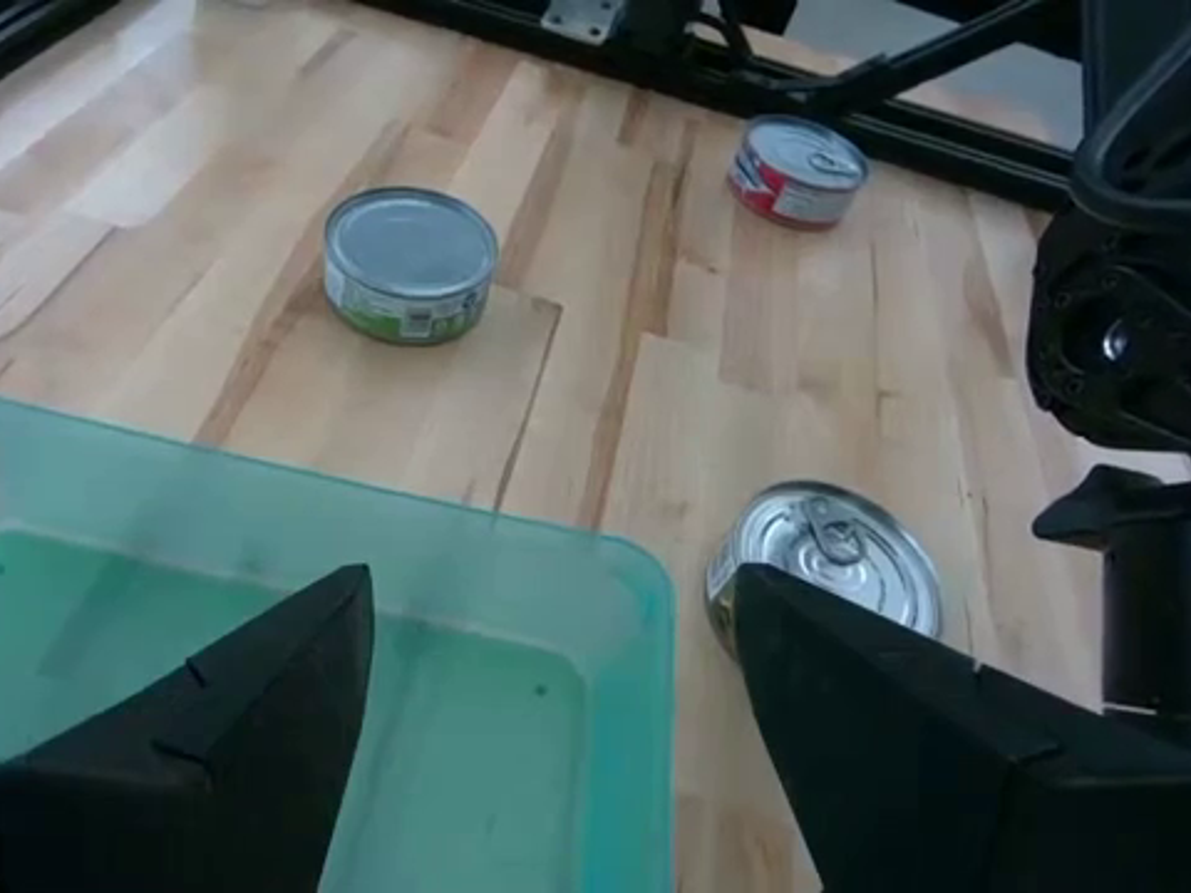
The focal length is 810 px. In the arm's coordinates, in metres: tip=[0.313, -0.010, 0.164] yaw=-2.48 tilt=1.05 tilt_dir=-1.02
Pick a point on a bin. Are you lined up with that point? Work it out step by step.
Bin: at (271, 534)
Spot straight below the gripper: (419, 882)
Gap right in the picture ≈ -0.060 m
Gap up in the picture ≈ 0.102 m
Picture right, in the arm's axes = (cos(yaw), sin(yaw)) = (cos(-2.48), sin(-2.48)) = (-0.789, -0.614)
Picture up, in the arm's axes = (-sin(yaw), cos(yaw)) = (0.614, -0.789)
Move = gap right × picture right + gap up × picture up = -0.060 × (-0.789, -0.614) + 0.102 × (0.614, -0.789) = (0.110, -0.044) m
New position = tip + move = (0.313, -0.010) + (0.110, -0.044) = (0.423, -0.054) m
Length of the move = √(0.110² + (-0.044)²) = 0.118 m
Lined up (within 0.02 m)? 0.118 ≥ 0.02, so no
